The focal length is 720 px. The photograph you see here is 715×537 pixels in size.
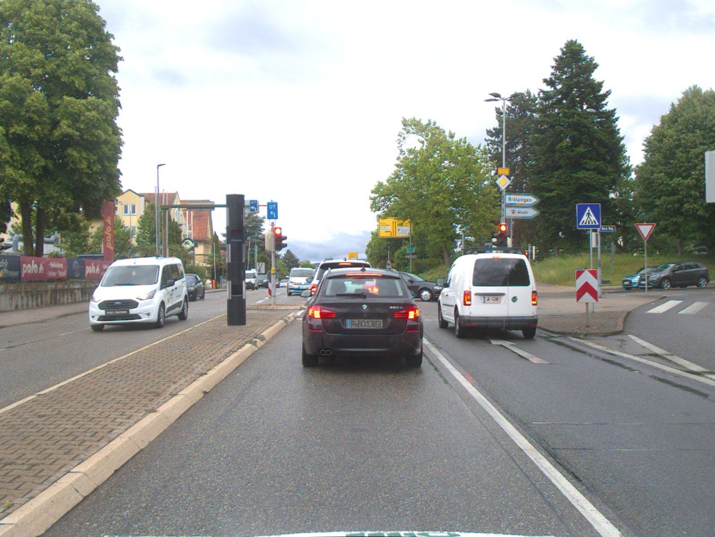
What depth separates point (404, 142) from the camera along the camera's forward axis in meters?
61.0

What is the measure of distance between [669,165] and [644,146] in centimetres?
518

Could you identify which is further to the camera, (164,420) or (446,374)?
(446,374)

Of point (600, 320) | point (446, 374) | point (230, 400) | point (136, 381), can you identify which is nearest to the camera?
point (230, 400)

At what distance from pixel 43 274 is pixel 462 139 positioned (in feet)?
122

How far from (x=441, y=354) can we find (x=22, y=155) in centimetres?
3513

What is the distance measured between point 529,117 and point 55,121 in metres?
51.8

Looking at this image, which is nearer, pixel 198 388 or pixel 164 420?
pixel 164 420

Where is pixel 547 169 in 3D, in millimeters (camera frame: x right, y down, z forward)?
(17531, -8671, 66490)

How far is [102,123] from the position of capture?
41936 mm

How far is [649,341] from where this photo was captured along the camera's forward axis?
15.3m

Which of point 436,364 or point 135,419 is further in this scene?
point 436,364

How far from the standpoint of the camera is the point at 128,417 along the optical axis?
681 centimetres

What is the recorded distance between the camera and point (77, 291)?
114ft

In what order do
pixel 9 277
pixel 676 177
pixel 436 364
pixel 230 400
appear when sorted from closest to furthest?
pixel 230 400
pixel 436 364
pixel 9 277
pixel 676 177

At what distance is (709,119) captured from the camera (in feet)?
187

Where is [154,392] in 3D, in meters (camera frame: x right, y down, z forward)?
(-2.30, 1.33, 8.21)

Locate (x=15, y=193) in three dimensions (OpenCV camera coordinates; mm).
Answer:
(-18593, -3860, 39423)

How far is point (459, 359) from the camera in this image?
12.1 metres

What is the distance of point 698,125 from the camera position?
188ft

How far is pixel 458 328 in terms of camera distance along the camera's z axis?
52.6 ft

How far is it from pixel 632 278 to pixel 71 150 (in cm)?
3594

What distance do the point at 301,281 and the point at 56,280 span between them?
48.4 ft
